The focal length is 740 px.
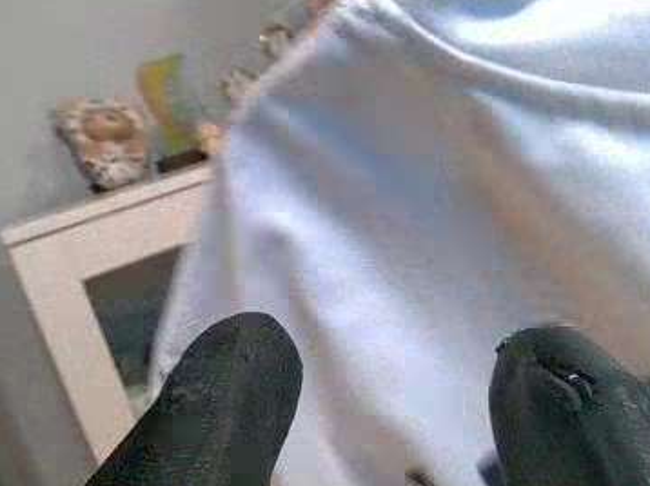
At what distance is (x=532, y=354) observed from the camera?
87 millimetres

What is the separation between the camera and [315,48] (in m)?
0.18

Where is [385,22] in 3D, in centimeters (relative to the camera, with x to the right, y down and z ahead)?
(1.3, -4.8, 16.6)

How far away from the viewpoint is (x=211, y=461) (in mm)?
67

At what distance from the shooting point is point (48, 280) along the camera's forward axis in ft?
2.80

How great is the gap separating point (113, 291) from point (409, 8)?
77.9 cm

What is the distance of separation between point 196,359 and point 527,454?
0.133ft

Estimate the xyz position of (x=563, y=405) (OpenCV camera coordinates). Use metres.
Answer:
(0.025, 0.017, 0.077)

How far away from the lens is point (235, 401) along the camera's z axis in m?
0.08

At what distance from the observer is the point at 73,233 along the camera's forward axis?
861mm

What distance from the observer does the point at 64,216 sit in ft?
2.83

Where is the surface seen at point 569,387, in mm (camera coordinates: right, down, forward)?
(26, 15, 77)

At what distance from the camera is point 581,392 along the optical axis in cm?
7.6

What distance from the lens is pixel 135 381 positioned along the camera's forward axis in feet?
2.93
